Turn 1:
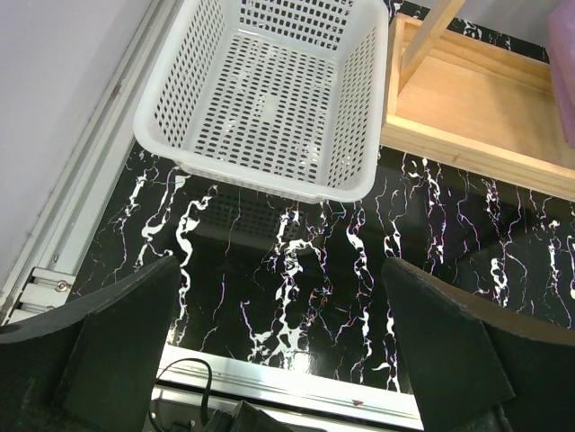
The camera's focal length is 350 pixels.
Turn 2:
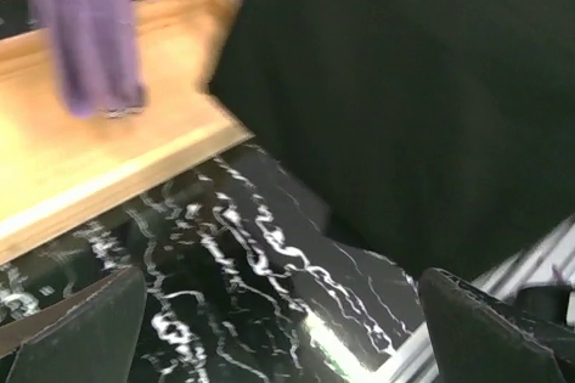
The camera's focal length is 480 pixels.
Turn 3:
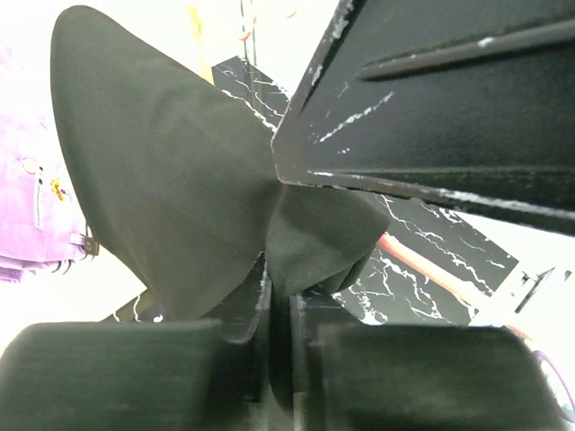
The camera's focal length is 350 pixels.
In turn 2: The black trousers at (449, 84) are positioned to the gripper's right.
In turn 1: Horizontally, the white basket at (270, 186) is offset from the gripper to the left.
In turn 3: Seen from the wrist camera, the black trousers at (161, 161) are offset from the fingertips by 6.2 cm left.
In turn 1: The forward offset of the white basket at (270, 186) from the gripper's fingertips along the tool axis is 18.1 cm.
